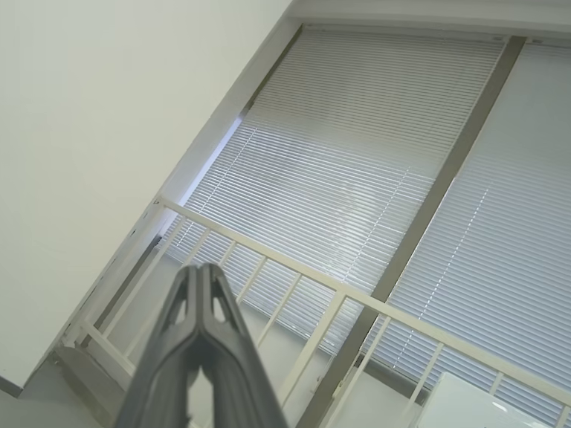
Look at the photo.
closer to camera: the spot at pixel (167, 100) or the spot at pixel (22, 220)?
The spot at pixel (22, 220).
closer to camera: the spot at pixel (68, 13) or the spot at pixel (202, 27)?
The spot at pixel (68, 13).
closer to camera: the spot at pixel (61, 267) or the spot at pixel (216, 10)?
The spot at pixel (61, 267).
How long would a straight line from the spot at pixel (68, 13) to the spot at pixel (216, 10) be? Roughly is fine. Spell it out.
Five hundred forty-two millimetres.
